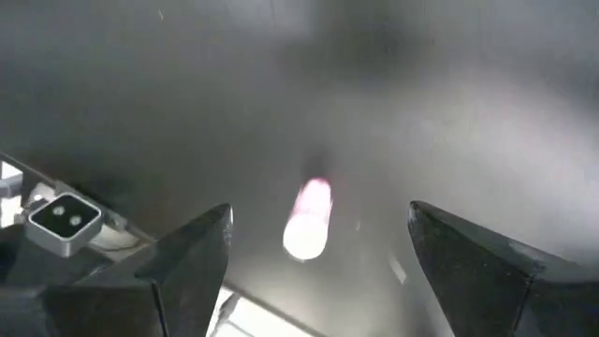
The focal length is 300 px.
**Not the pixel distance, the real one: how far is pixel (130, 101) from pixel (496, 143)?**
As the crow flies, pixel (130, 101) to pixel (496, 143) is 28.6 centimeters.

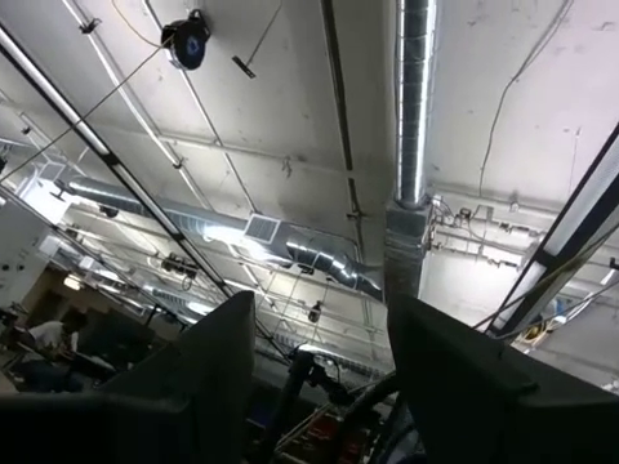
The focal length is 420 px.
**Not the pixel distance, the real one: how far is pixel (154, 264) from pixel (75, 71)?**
As the crow flies, pixel (154, 264) to pixel (75, 71) is 264.9 centimeters.

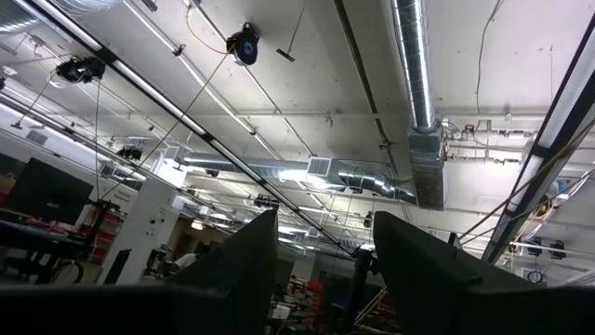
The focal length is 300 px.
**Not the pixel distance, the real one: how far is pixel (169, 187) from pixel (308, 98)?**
As the crow flies, pixel (169, 187) to pixel (308, 98) is 299.9 centimeters.

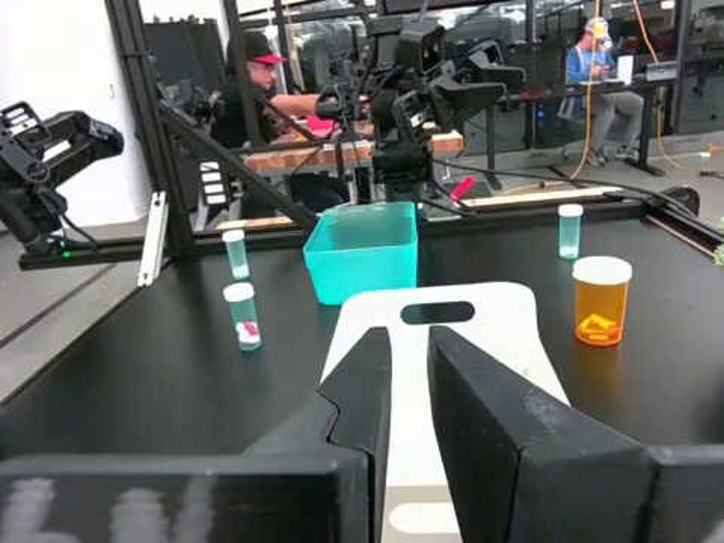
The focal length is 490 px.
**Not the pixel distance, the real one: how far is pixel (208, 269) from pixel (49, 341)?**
As the crow flies, pixel (208, 269) to pixel (49, 341) is 21.5 centimeters.

